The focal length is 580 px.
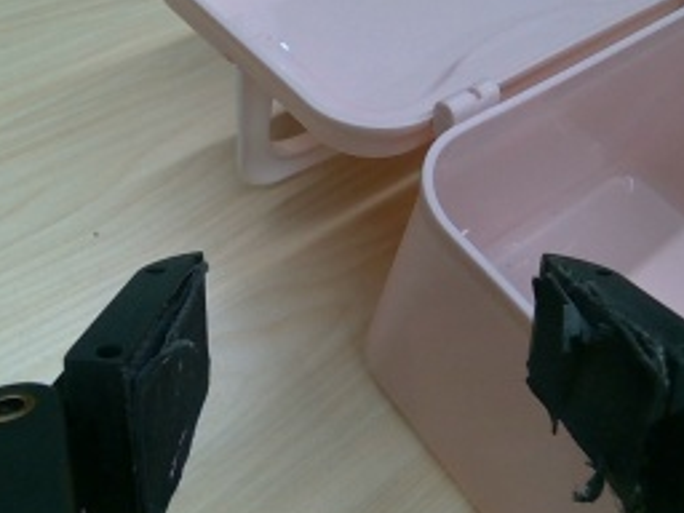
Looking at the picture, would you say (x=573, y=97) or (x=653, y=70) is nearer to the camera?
(x=573, y=97)

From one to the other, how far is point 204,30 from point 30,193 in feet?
0.429

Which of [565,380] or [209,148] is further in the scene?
[209,148]

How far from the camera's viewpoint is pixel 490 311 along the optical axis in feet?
0.504

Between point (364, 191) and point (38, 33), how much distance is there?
219 millimetres

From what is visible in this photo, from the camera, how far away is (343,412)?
0.820 ft

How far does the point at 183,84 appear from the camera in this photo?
1.102ft

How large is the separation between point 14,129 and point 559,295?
1.000 ft

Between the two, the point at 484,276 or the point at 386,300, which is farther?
the point at 386,300

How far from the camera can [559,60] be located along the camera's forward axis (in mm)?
205

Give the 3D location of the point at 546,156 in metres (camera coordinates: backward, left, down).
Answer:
(-0.241, -0.084, -0.041)

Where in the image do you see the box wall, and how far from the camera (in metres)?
(452, 335), 0.178 metres

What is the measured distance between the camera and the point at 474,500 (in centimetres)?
23.1

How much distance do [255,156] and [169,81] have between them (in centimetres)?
10.7

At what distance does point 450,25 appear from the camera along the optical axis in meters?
0.251

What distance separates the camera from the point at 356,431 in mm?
247

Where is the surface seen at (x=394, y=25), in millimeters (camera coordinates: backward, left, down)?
(-249, -22, -98)

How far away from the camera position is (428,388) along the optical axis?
0.211 meters
